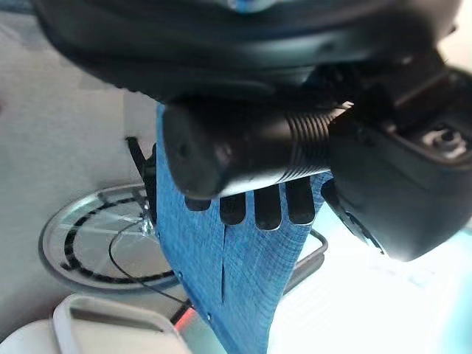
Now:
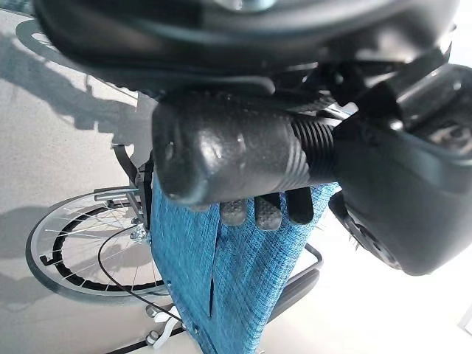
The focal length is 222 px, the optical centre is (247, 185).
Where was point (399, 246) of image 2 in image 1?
on the gripper
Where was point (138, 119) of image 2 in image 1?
[145, 116]
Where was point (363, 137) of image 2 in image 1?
on the gripper
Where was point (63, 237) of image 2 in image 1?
[75, 232]
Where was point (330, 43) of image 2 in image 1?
on the gripper
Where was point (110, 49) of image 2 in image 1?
on the gripper
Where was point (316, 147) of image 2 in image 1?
on the gripper
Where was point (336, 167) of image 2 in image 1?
on the gripper
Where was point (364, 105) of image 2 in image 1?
on the gripper
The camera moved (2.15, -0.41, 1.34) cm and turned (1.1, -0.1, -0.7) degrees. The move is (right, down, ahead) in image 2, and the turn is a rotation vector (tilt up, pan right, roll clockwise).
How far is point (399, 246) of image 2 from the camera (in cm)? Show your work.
Same point in image 1: it moves with the camera, so can't triangulate
Estimated depth ≈ 6.4 cm
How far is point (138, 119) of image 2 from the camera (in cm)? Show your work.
Same point in image 1: (145, 116)
Lens distortion: small
With the camera's turn undone = (145, 116) rotated by (-1.1, 0.1, 0.7) degrees = (147, 119)
Disparity in x = 147 - 138 = 9 px, too small to triangulate
Estimated depth ≈ 72.0 cm
